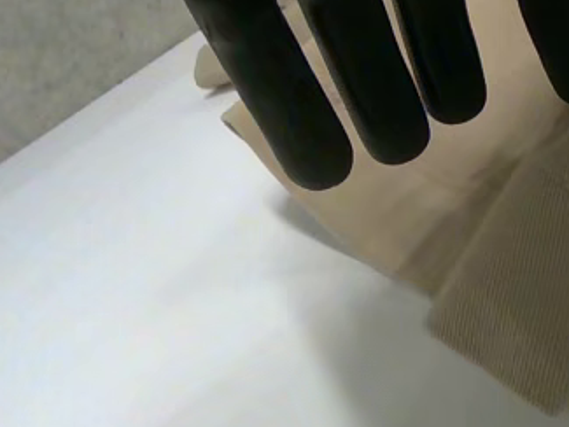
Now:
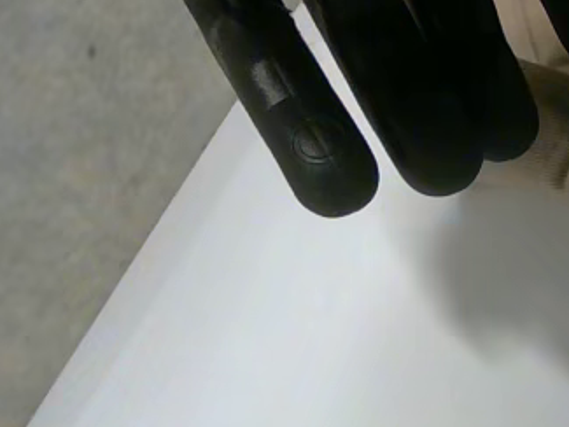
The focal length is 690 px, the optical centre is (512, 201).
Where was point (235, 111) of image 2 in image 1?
[161, 62]
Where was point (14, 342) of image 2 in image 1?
out of view
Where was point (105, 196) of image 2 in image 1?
[18, 90]
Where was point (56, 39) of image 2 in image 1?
out of view
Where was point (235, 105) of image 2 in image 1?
[162, 59]
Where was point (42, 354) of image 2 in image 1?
out of view
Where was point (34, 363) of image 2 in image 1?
out of view
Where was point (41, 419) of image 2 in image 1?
out of view
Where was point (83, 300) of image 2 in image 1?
out of view
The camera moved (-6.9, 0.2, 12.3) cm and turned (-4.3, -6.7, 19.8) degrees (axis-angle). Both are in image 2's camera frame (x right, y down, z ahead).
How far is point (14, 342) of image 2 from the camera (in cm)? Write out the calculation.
In image 1: out of view, so can't triangulate
Depth by eye: about 50.1 cm
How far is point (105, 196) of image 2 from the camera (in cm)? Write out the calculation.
In image 1: (18, 90)
Lens distortion: too large to triangulate
Depth by eye: about 51.4 cm
